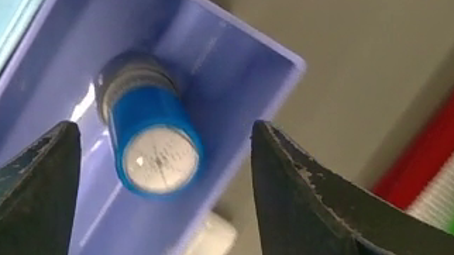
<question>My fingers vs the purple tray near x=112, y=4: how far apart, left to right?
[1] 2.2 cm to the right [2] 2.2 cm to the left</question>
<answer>2</answer>
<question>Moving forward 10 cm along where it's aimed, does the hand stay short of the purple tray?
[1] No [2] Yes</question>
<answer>1</answer>
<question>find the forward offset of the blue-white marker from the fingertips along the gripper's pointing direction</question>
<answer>0.5 cm</answer>
